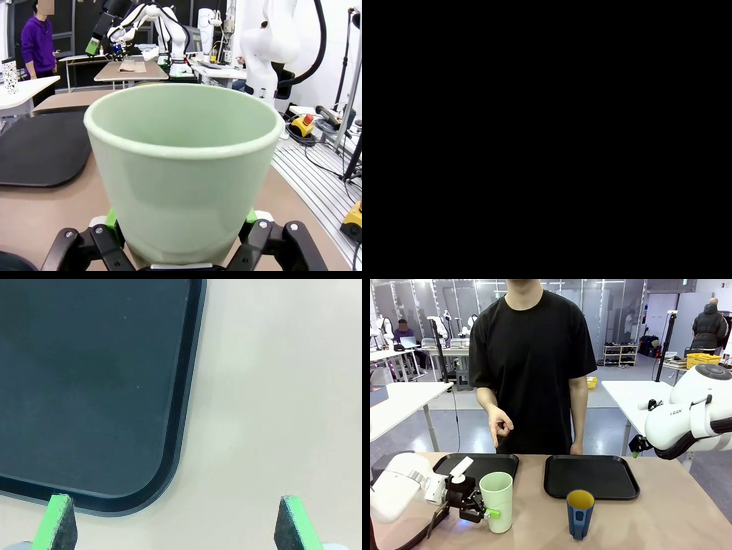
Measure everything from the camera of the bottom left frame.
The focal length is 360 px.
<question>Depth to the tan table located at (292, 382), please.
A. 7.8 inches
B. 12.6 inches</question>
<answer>B</answer>
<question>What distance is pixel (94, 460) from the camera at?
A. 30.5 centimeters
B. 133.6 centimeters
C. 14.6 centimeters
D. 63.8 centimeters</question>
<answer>A</answer>
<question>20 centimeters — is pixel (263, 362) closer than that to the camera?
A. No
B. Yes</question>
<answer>A</answer>
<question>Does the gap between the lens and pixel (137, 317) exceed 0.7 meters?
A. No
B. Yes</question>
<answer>A</answer>
